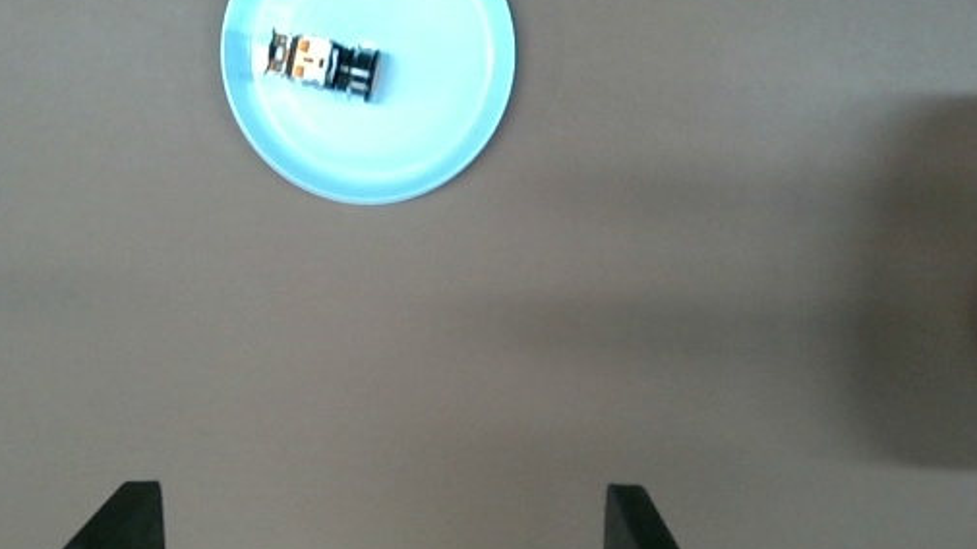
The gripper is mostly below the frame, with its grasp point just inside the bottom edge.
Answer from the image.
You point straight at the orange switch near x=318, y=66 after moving 5.9 cm to the left and 14.2 cm up.
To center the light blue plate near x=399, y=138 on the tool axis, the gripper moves 1.1 cm to the left and 10.1 cm up.
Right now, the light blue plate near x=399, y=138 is 35.0 cm from the gripper tips.
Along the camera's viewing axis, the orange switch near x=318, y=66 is 45.2 cm out.
